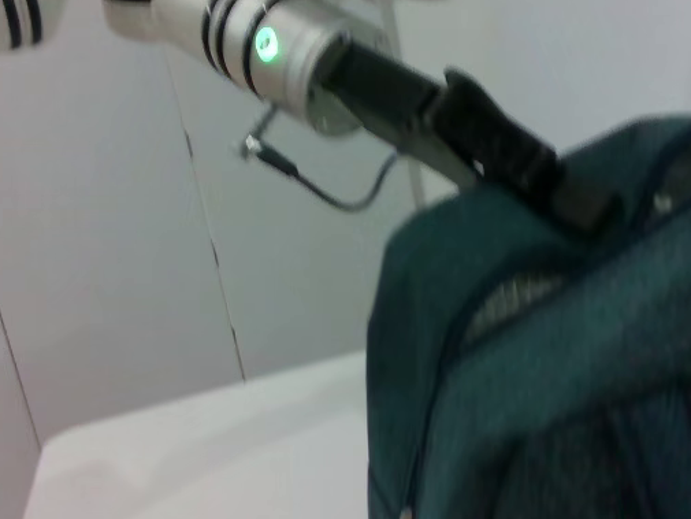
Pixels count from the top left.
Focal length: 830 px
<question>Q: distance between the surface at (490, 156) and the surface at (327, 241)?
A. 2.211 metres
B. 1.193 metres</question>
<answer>B</answer>
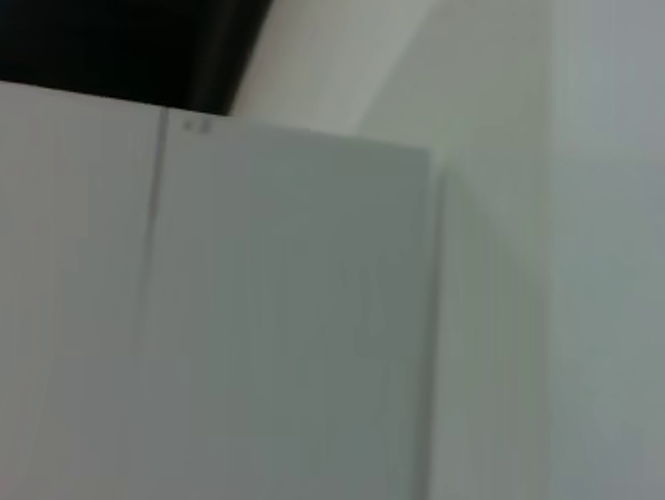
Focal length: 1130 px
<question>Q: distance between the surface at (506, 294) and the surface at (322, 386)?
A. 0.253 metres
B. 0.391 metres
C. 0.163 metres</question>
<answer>B</answer>
